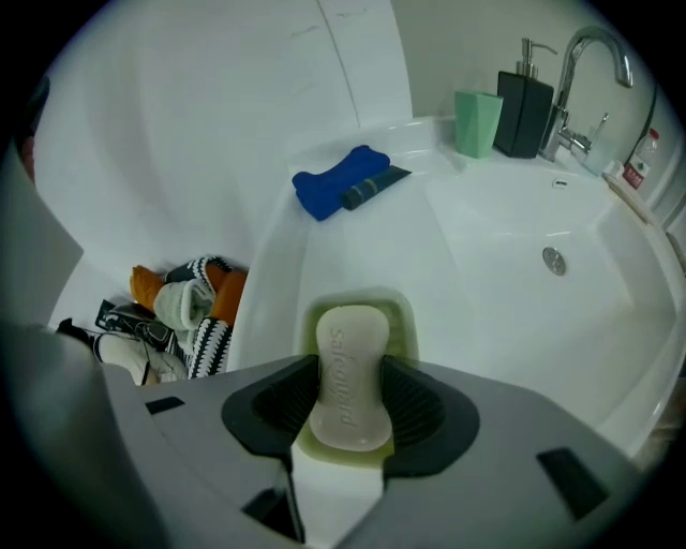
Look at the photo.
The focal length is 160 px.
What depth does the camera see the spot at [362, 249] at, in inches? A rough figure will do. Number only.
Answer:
7
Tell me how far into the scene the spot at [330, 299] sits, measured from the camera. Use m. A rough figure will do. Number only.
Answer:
0.17
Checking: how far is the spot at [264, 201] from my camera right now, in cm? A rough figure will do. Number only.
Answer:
38
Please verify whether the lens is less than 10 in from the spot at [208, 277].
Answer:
nope
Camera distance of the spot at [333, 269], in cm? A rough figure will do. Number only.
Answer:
19
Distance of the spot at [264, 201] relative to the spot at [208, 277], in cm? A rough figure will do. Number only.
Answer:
49
